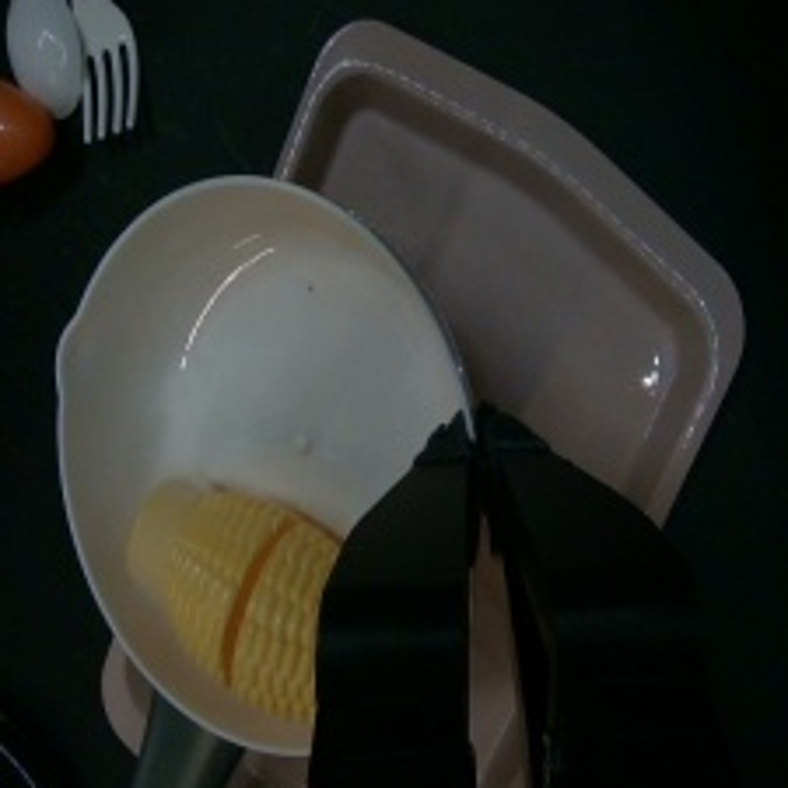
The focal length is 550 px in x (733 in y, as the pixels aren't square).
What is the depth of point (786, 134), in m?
0.169
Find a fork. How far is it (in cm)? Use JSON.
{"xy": [96, 15], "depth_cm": 20.0}
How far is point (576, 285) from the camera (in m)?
0.185
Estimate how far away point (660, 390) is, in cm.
18.2
